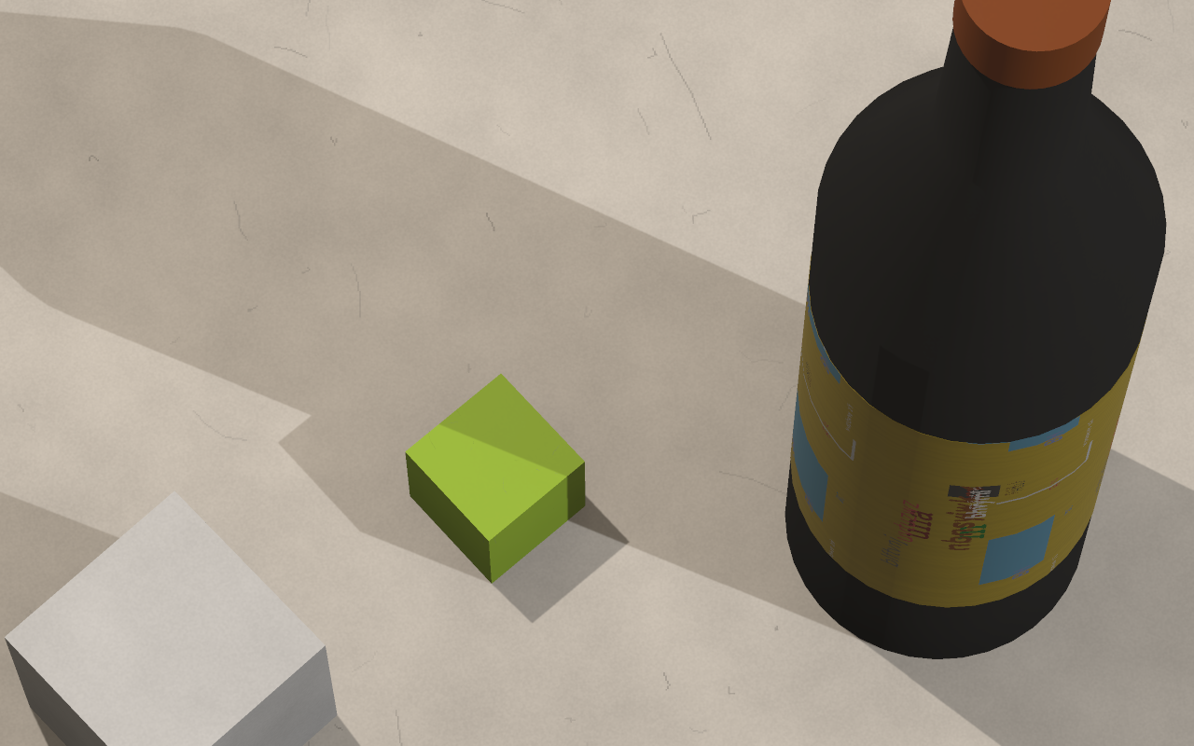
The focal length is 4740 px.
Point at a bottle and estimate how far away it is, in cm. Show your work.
Location: (969, 335)
Opposite edges: (806, 307), (1139, 342)
Span in pixels = sqrt((1139 - 806)^2 + (342 - 307)^2) = 335 px
Physical span: about 7.5 cm
Depth = focal length * physical span / span in pixels = 4740 * 7.5 / 335 = 106.1 cm
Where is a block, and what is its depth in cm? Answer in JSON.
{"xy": [172, 647], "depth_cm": 112.9}
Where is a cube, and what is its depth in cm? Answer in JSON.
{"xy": [496, 477], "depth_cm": 117.0}
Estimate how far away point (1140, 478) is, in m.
1.20
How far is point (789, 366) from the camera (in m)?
1.22
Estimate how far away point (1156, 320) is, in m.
1.22
